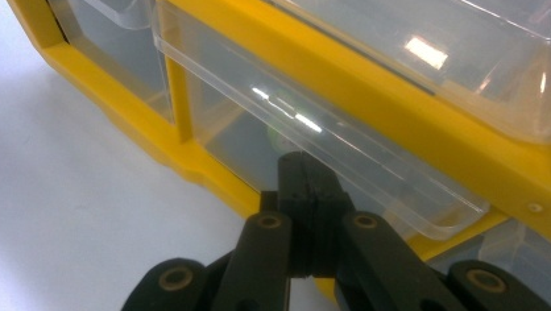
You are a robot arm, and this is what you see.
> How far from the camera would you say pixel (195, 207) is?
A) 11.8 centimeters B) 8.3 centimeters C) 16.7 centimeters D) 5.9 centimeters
C)
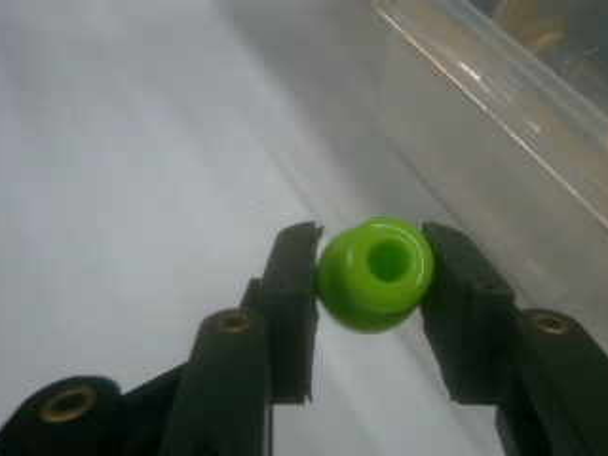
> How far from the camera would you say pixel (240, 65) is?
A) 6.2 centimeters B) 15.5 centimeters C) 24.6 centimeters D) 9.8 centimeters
C)
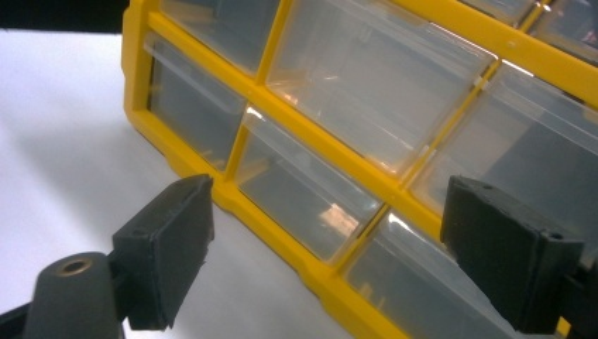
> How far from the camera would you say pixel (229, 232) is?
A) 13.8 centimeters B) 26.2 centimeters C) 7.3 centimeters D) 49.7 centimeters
B)
